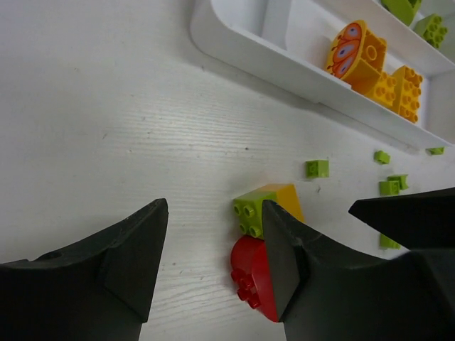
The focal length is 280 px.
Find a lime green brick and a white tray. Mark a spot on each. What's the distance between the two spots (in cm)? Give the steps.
Lime green brick: at (316, 168), depth ≈ 25.1 cm
White tray: at (297, 28), depth ≈ 25.9 cm
Offset across the image ≈ 13.2 cm
Depth offset = 25.9 - 25.1 = 0.8 cm
Straight-line distance = sqrt(offset across the image^2 + depth offset^2) = sqrt(13.2^2 + 0.8^2) = 13.2 cm
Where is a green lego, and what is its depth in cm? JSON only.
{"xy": [249, 204], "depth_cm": 20.4}
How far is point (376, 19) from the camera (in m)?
0.282
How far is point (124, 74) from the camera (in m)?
0.191
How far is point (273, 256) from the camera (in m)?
0.120
